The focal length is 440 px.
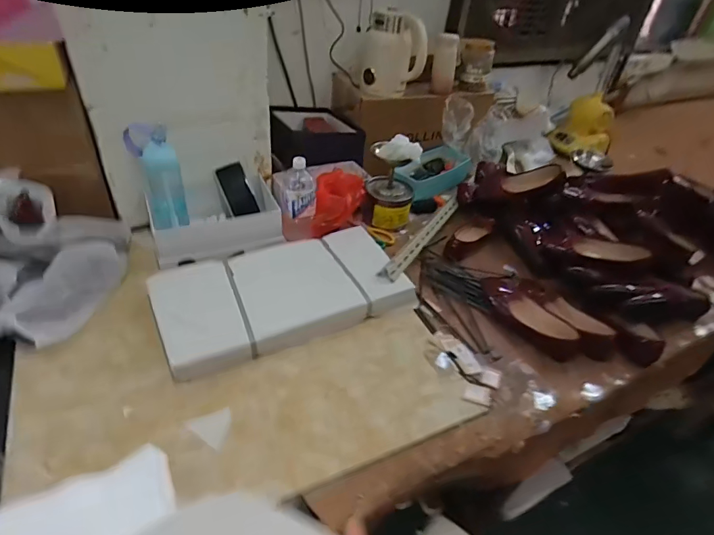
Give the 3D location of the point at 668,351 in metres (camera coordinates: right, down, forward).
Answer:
(0.764, 0.205, 1.084)

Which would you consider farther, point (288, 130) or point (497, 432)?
point (288, 130)

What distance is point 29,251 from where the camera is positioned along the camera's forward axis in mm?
902

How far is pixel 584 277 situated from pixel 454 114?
64.6 centimetres

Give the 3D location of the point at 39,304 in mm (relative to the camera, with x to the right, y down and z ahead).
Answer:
(-610, 71, 849)

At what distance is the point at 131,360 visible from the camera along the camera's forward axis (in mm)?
851

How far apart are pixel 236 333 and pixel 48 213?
0.46m

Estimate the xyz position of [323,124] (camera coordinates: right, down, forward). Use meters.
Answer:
(-0.112, -0.483, 1.496)

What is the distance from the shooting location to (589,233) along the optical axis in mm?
1176

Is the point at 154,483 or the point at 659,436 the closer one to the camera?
the point at 154,483

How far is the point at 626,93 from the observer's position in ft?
6.75

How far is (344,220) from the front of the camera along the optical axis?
48.24 inches

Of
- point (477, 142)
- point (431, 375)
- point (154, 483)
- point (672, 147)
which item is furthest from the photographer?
point (672, 147)

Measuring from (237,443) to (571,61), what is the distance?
170.7 cm

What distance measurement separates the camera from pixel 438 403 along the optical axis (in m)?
0.88

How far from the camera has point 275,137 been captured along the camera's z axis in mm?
1357

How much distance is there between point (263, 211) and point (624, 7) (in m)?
1.44

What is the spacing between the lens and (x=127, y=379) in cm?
82.9

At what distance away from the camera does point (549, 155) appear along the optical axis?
1.79m

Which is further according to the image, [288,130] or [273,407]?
[288,130]

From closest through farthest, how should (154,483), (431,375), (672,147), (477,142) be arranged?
(154,483), (431,375), (477,142), (672,147)

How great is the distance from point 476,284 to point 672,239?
0.49 m

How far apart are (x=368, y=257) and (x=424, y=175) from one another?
56.5cm
